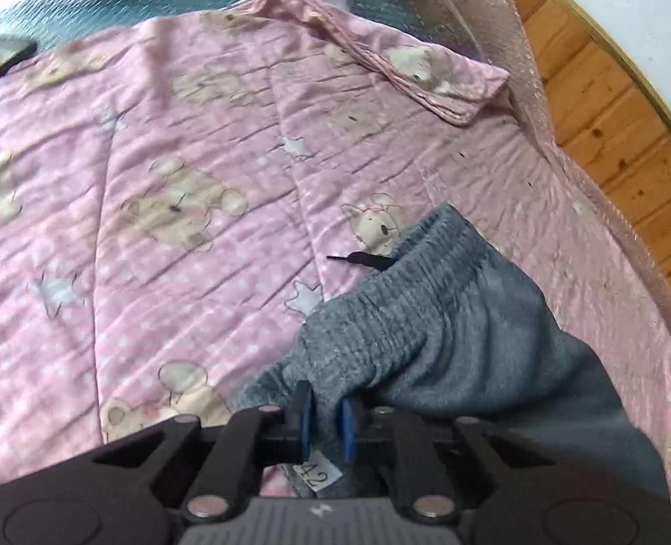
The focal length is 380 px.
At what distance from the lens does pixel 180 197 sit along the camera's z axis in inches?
7.33

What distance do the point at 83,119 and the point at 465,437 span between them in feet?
0.798

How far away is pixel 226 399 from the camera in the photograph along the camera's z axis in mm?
149

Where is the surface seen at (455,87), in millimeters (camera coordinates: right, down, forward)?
(141, -221, 400)

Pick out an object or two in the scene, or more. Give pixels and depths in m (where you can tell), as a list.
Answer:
- white size label (320,477)
- black drawstring (361,261): 0.219 m
- pink bear-print sheet (141,163): 0.184 m
- clear plastic cover (499,20)

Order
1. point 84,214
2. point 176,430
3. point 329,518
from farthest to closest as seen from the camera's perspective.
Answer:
point 84,214, point 176,430, point 329,518

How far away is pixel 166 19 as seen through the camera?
25.6cm

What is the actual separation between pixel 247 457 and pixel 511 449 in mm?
61

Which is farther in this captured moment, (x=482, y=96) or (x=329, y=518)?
(x=482, y=96)

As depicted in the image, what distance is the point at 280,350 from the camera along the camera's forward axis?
171 mm

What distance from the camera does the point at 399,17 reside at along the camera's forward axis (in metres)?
0.419

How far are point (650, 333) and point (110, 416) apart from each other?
67.4cm

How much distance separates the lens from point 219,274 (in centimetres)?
17.7

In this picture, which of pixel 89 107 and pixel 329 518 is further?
pixel 89 107

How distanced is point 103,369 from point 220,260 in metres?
0.076

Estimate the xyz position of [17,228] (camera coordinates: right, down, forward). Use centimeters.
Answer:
(-15.0, -2.6, 13.6)

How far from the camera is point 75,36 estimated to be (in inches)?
8.18

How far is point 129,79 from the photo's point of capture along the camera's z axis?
0.680ft
